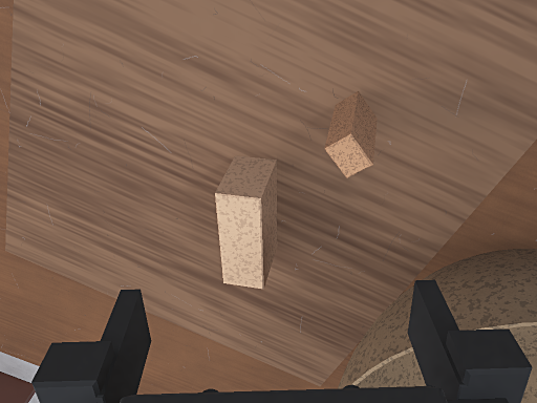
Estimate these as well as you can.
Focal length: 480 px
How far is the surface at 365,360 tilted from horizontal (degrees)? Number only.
85

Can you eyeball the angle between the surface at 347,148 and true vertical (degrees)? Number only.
90

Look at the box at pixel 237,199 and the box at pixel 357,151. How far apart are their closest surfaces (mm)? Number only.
50

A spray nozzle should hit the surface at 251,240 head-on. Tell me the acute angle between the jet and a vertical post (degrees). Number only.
0

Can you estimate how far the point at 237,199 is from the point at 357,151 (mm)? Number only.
75

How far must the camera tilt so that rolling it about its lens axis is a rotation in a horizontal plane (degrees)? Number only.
38

